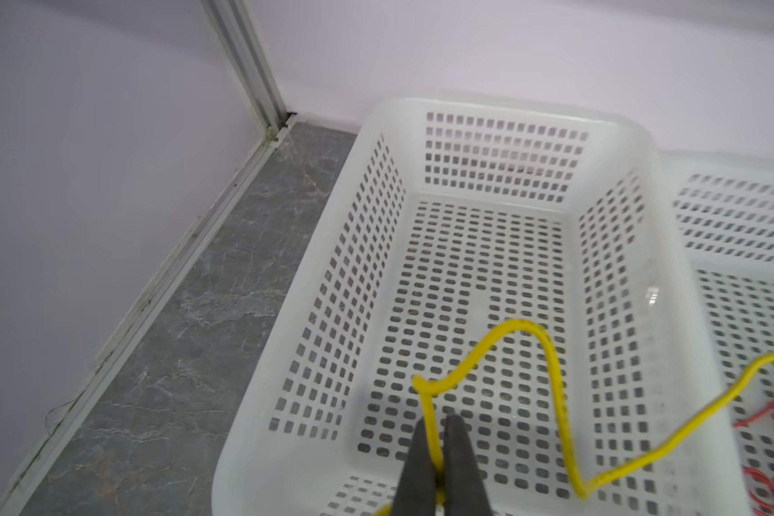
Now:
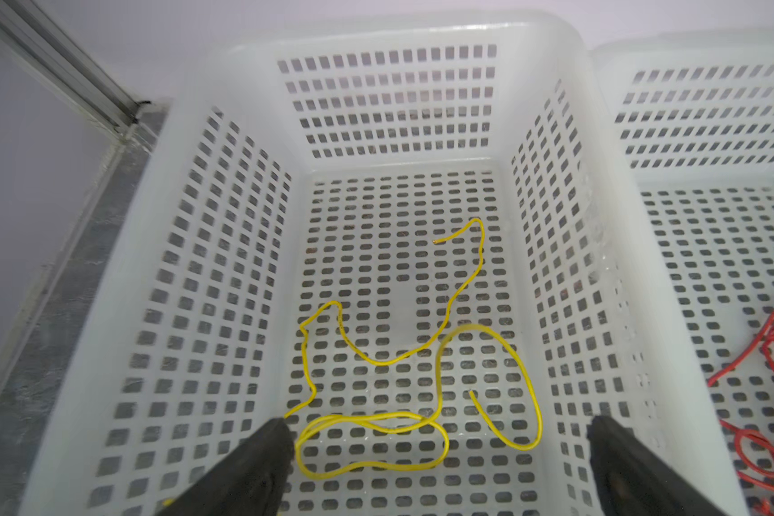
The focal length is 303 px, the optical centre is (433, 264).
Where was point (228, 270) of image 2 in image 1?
[366, 247]
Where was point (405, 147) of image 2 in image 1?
[496, 189]
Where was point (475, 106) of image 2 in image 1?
[560, 171]
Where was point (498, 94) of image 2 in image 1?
[580, 167]
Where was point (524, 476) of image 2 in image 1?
[560, 461]
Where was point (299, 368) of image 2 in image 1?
[392, 335]
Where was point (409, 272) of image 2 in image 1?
[486, 284]
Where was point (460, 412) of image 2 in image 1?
[514, 399]
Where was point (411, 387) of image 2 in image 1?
[478, 370]
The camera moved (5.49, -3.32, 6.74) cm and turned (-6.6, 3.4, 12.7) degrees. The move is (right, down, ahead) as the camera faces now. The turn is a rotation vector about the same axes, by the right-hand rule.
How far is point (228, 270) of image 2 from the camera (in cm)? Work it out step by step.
Same point in image 1: (366, 247)
Lens distortion: small
Without the rotation = (366, 247) rotated by (6.6, -3.4, -12.7) degrees = (340, 229)
Shift in x = 340 - 228 = 112 px
Pixels from centre = 340 - 433 = -93 px
Depth = (focal length * move right - pixels from centre * move ahead) / shift = (303 * 5.49 - (-93) * 6.74) / 112 = (1663.47 - (-626.82)) / 112 = 2290.29 / 112 = 20.4 cm
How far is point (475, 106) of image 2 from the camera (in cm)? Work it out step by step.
Same point in image 1: (560, 171)
Lens distortion: small, but non-square pixels can throw off triangulation
Estimated depth: about 25.1 cm
